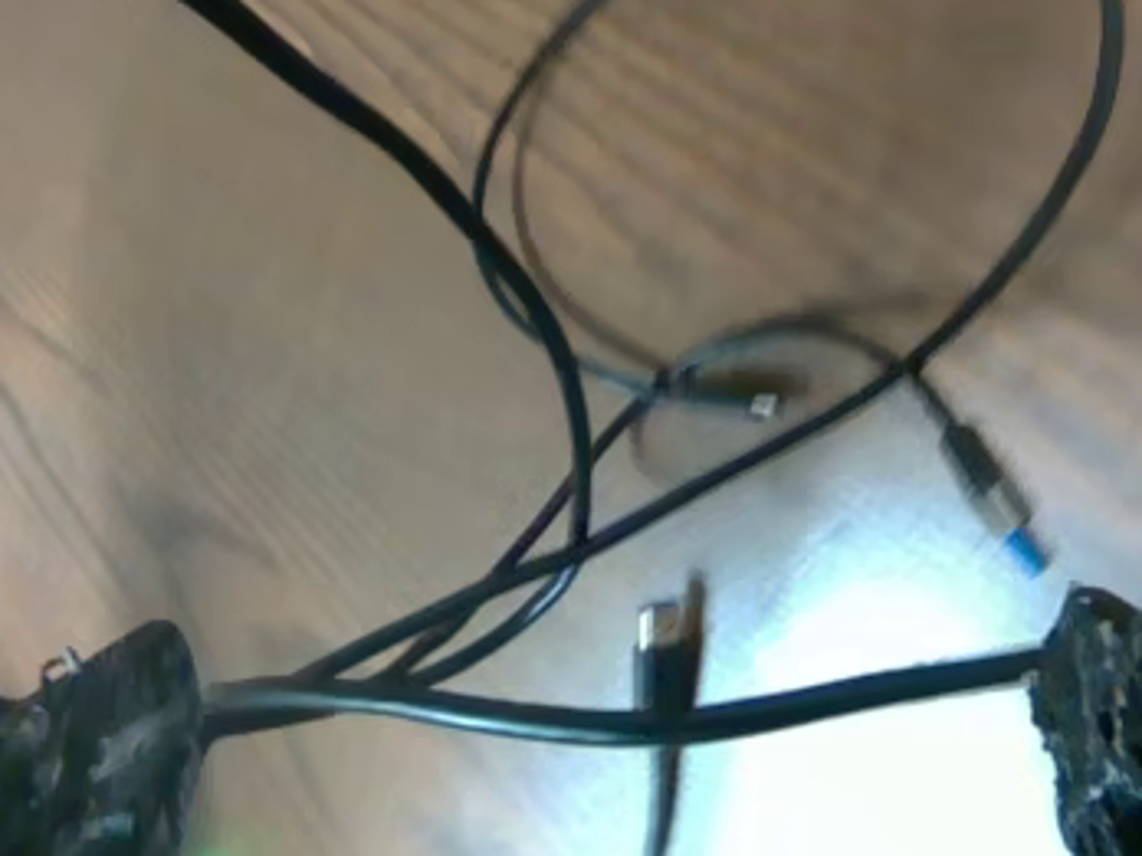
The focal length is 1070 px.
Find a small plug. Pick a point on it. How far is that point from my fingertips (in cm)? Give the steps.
Where the fingertips would meet: at (585, 717), depth ≈ 9.5 cm
Small plug: at (995, 493), depth ≈ 26.6 cm
Forward = object depth - fingertip depth = 26.6 - 9.5 = 17.1 cm
Right of the fingertips ≈ 10.2 cm
Down from the fingertips ≈ 0.7 cm
Total distance = √(forward² + right² + down²) = √(17.1² + 10.2² + 0.7²) = 19.9 cm
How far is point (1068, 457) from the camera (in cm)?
25.6
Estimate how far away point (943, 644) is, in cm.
27.3
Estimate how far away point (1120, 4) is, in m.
0.252
